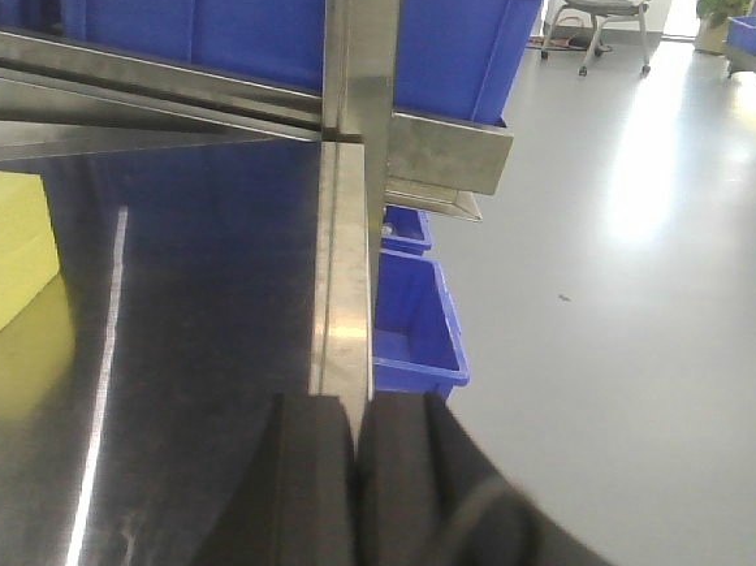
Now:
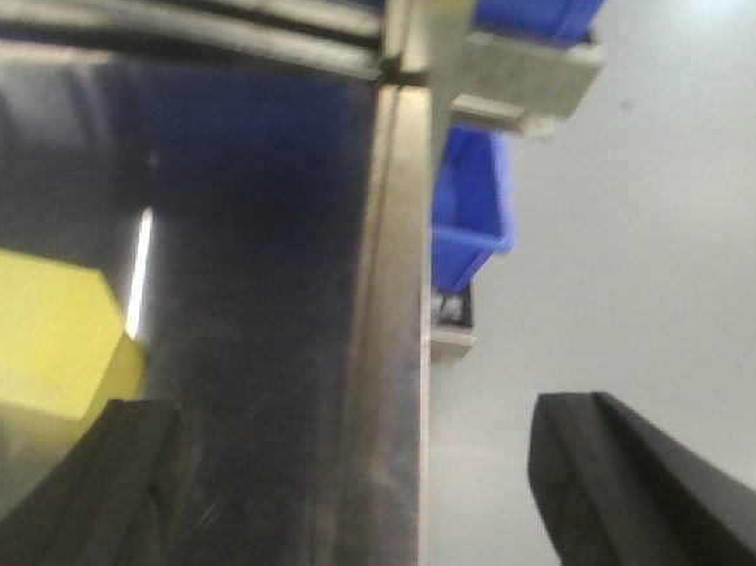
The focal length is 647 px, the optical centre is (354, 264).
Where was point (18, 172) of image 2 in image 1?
out of view
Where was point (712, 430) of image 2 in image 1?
[720, 560]
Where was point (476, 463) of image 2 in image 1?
out of view
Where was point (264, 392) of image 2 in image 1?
[208, 288]
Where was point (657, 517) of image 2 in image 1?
on the gripper
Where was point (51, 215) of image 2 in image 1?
hidden
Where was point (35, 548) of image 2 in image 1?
on the gripper
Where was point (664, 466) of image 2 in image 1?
on the gripper
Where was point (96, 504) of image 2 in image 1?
on the gripper
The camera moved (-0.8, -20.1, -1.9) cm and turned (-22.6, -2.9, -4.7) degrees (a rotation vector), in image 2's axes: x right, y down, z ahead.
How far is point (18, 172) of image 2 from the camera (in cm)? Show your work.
Same point in image 1: out of view, so can't triangulate
Estimated depth: about 43.8 cm
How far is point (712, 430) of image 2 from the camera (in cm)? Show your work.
Same point in image 1: (720, 560)
Lens distortion: small
Without the rotation = (720, 560) rotated by (22.6, 2.9, 4.7) degrees = (711, 318)
Disparity in y = 318 - 430 = -112 px
Pixels from centre = 318 - 264 = 54 px
Depth = (focal length * move down - pixels from centre * move ahead) / disparity = (647 * (-20.1) - 54 * (-1.9)) / (-112) = (-13004.7 - (-102.6)) / (-112) = -12902.1 / (-112) = 115.2 cm
